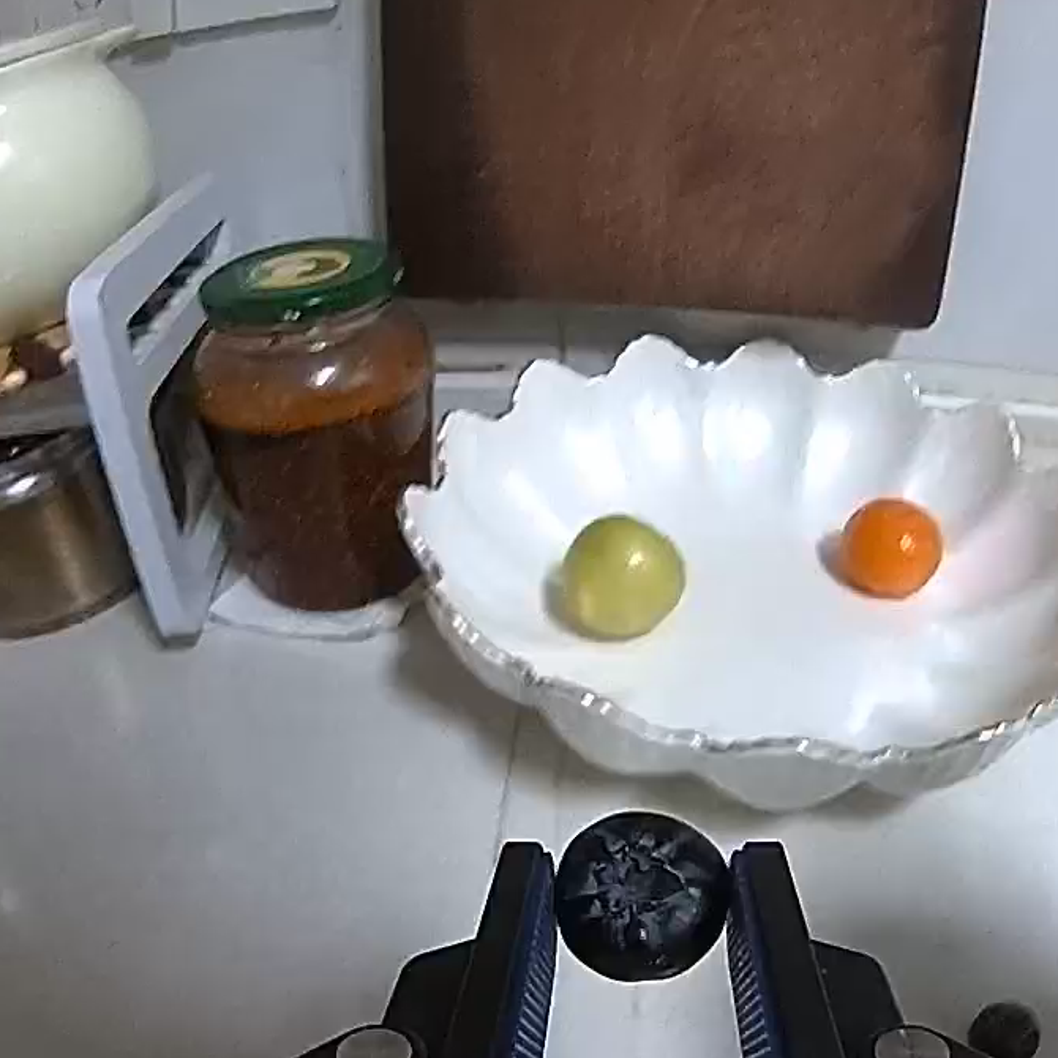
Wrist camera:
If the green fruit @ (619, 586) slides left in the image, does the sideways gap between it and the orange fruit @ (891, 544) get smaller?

no

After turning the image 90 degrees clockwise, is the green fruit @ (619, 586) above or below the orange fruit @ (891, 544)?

above

